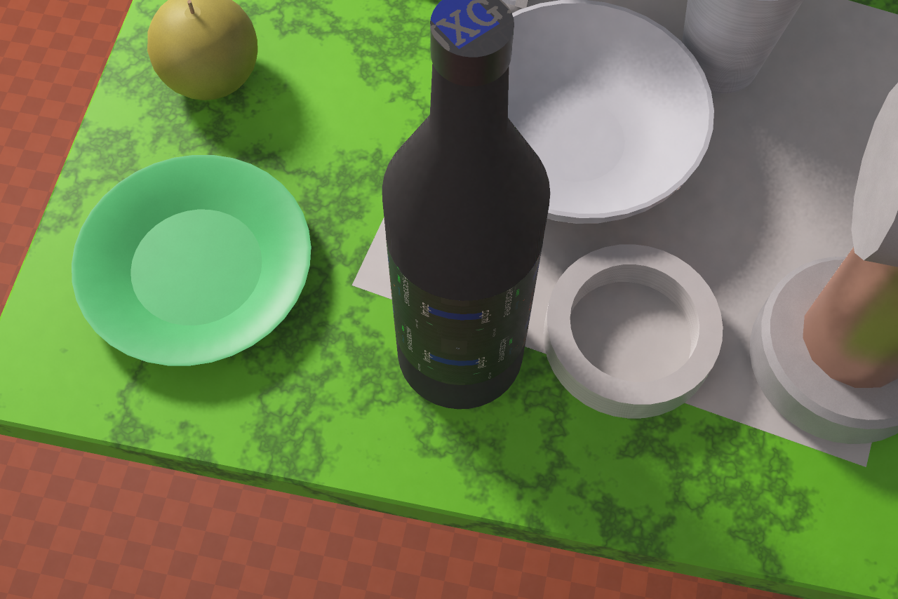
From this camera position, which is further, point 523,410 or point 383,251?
point 383,251

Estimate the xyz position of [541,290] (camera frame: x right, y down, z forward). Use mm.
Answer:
(57, -6, 680)

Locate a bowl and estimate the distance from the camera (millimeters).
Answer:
(607,107), 733 millimeters

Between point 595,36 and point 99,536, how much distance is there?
106.6 centimetres

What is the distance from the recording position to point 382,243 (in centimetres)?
69.3

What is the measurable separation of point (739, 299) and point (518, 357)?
6.05 inches

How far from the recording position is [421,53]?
0.757m

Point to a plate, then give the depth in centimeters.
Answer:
(191, 260), 68.3 centimeters

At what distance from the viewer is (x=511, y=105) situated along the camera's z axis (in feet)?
2.399

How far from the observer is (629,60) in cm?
73.3

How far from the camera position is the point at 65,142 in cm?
175.6

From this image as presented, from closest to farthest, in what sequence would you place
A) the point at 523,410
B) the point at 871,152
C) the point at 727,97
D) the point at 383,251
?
the point at 871,152 < the point at 523,410 < the point at 383,251 < the point at 727,97

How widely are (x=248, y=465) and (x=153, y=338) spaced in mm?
96

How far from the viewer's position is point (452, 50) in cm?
38.5

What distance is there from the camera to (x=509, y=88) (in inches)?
28.83

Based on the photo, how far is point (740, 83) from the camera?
73.3 centimetres

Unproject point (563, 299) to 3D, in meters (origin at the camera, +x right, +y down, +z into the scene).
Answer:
(0.068, 0.000, 0.650)

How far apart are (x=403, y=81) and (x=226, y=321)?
0.691 ft

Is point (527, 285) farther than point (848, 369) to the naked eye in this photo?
No
